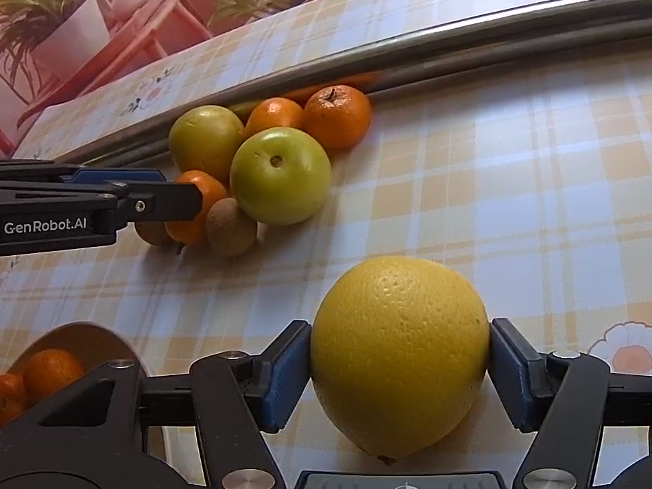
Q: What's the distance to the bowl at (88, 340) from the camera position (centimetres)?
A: around 22.6 centimetres
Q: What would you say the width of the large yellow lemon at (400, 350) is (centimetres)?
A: around 4.3 centimetres
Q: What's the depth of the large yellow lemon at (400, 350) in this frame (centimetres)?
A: around 11.4 centimetres
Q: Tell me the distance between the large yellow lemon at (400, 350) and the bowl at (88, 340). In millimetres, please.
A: around 201 millimetres
